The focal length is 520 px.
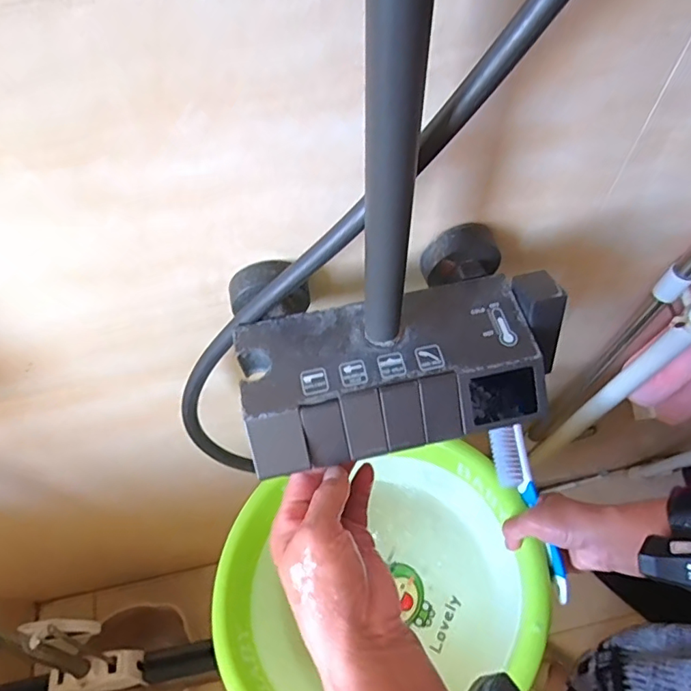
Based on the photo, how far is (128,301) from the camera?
37.9 centimetres

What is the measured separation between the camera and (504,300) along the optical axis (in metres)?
0.36

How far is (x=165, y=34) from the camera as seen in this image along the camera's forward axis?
9.07 inches

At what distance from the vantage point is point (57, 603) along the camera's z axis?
1142mm

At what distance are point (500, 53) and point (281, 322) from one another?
210 millimetres

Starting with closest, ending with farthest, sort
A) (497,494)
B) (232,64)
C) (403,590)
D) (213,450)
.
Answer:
(232,64) < (213,450) < (497,494) < (403,590)

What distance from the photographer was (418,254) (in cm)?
40.6

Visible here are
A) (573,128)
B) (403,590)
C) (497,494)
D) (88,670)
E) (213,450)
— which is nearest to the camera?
(573,128)

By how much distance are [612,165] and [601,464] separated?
1079 mm

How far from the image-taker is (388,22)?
0.596ft

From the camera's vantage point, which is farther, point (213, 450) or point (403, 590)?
point (403, 590)

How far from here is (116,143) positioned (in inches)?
10.64

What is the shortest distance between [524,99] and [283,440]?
0.840 feet

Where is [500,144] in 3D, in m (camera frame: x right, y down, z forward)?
(0.098, -0.127, 0.327)

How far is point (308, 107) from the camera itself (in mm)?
279

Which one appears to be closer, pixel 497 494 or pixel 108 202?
pixel 108 202

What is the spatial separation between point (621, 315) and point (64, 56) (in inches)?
21.68

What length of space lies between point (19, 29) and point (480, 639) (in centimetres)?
66.6

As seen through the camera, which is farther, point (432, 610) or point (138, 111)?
point (432, 610)

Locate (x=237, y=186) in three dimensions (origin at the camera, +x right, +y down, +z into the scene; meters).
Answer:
(-0.065, -0.096, 0.312)

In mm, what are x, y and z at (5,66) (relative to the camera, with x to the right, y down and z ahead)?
(-149, -122, 226)

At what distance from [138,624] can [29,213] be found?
90.6cm

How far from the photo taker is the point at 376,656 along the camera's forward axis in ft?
0.91
